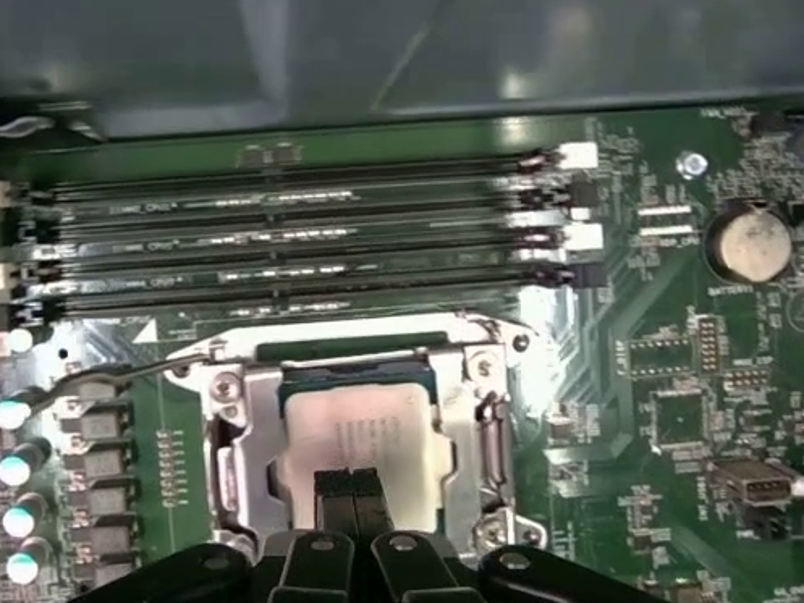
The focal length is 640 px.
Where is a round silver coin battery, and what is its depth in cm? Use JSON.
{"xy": [746, 243], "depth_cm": 17.5}
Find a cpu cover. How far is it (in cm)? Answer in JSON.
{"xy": [240, 443], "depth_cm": 16.8}
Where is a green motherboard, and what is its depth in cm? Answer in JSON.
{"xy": [668, 403], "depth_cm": 18.1}
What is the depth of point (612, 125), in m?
0.18
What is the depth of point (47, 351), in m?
0.17
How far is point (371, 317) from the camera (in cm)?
17.6
